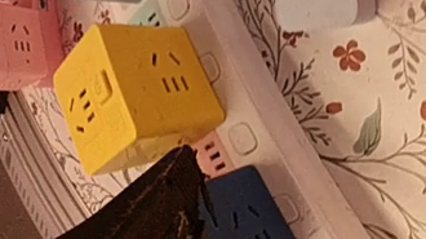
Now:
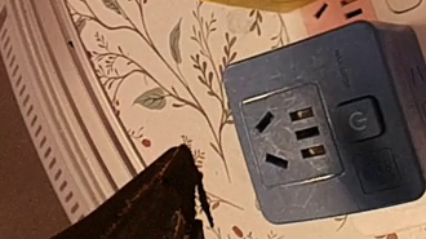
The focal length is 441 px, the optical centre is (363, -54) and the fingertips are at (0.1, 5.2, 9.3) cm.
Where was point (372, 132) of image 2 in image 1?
out of view
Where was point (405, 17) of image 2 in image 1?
[248, 158]
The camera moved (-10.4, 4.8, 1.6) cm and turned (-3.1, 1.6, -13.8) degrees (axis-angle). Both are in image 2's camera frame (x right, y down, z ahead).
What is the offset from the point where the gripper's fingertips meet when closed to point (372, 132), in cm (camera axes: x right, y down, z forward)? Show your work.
Match in image 1: out of view, so can't triangulate
Estimated depth ~ 12.4 cm
Right of the camera ~ 0.3 cm
Down from the camera ~ 5.5 cm
Offset = (right, down, depth) - fingertips = (0.3, 5.5, 12.4) - (0.1, 5.2, 9.3) = (0.2, 0.3, 3.1) cm
Would the fingertips close on that exact spot? no
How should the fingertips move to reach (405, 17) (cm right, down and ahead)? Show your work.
Match in image 1: (248, 158)
Lens distortion: too large to triangulate
Estimated depth ~ 18.8 cm
Right of the camera = (x - centre x) * depth / focal length = (405 - 363) * 18.8 / 441 = 1.8 cm
Down from the camera = (y - centre y) * depth / focal length = (17 - (-54)) * 18.8 / 441 = 3.0 cm
Offset = (right, down, depth) - fingertips = (1.8, 3.0, 18.8) - (0.1, 5.2, 9.3) = (1.7, -2.2, 9.5) cm
Would the fingertips close on that exact spot? no
